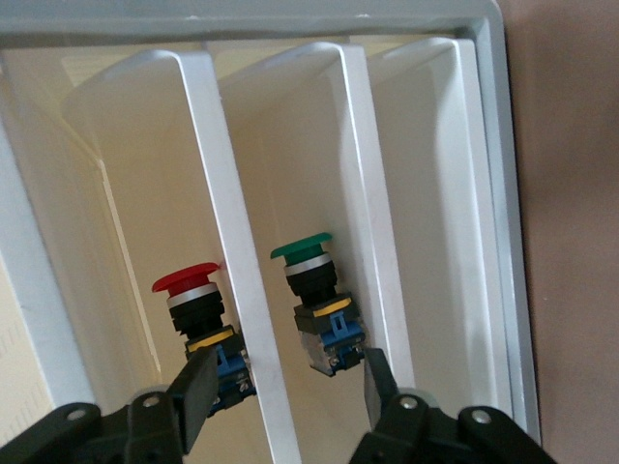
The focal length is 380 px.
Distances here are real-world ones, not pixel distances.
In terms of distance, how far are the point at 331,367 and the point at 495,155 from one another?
144 millimetres

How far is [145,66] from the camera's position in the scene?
0.460 feet

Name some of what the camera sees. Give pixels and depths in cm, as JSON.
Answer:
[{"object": "drawer", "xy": [243, 290], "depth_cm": 14.6}, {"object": "button", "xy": [199, 309], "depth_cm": 19.1}]

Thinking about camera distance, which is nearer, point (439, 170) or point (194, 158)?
point (194, 158)

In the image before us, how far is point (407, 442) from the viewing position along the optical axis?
89mm

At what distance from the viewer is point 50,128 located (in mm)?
171

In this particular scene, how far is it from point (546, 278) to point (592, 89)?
0.094 meters

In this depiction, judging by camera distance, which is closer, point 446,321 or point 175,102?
point 175,102

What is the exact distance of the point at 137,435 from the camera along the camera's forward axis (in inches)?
3.60

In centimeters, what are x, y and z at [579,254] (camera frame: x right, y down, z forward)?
(13.0, 0.9, 18.0)

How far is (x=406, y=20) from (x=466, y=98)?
2.04 inches

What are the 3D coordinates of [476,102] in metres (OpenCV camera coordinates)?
(0.084, -0.068, 0.191)

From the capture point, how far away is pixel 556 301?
19.6 cm

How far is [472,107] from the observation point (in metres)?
0.191

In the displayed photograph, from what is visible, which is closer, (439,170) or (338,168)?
(338,168)

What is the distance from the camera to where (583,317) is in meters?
0.185

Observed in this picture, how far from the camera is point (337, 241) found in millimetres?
213

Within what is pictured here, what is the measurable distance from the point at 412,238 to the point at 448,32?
12.4 cm
